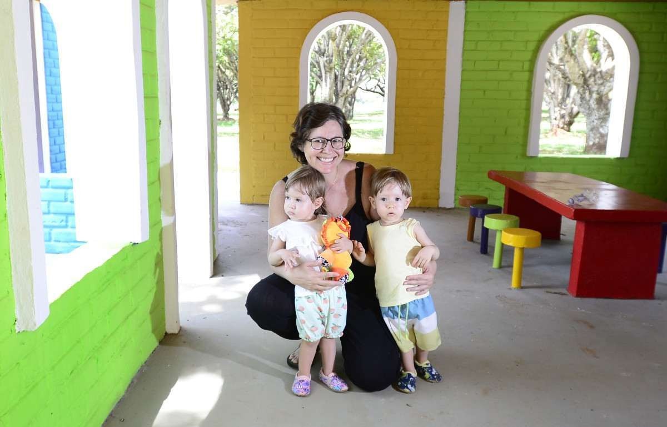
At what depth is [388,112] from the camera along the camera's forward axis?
7977 mm

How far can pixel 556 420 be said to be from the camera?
2713 millimetres

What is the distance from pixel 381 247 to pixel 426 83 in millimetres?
5530

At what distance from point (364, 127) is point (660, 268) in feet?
46.1

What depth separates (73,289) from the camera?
7.14 ft

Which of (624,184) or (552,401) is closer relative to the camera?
(552,401)

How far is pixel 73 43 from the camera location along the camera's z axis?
2668 millimetres

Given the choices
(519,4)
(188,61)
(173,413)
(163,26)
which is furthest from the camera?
(519,4)

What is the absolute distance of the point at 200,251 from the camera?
4.76m

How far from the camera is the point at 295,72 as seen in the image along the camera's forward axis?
25.9 feet

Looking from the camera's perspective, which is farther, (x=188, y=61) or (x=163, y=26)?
(x=188, y=61)

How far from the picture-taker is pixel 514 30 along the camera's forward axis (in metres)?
7.83

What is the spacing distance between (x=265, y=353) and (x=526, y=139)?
5.98 m

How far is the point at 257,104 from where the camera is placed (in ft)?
26.3

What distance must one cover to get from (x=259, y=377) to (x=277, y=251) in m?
0.77

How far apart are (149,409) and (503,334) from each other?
2.23 meters

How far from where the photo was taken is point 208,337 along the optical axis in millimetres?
3572

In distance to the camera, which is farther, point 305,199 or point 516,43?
point 516,43

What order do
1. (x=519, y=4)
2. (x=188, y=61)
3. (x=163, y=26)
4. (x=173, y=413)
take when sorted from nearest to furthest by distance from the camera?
1. (x=173, y=413)
2. (x=163, y=26)
3. (x=188, y=61)
4. (x=519, y=4)

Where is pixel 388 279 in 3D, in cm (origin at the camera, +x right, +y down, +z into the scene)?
(28, 33, 287)

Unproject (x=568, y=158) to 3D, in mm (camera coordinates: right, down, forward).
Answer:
(3338, -780, 8133)

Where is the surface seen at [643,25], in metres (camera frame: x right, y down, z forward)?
(4.23, -2.57, 7.82)

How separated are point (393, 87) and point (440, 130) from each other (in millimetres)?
896
